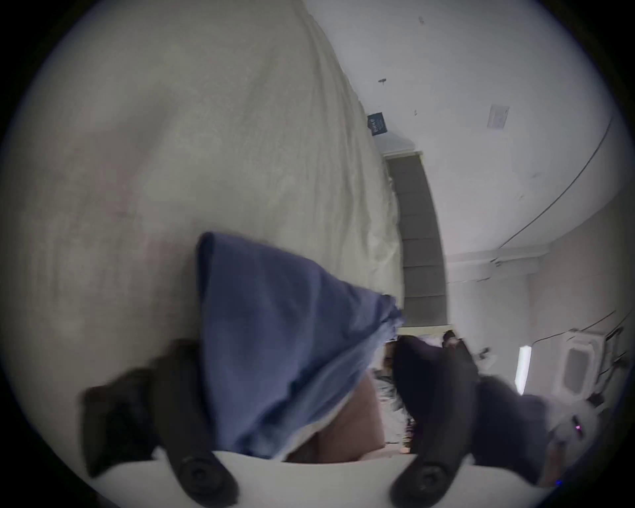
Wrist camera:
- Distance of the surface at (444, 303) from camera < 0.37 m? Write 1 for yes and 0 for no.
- 0
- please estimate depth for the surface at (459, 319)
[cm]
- 261.1 cm from the camera.
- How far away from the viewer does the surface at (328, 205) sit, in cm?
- Close to 21.3 cm.
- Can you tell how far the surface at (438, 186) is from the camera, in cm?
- It's about 154.2 cm away.
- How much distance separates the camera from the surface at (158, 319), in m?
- 0.053 m.
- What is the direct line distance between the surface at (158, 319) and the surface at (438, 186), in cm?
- approx 207.4 cm
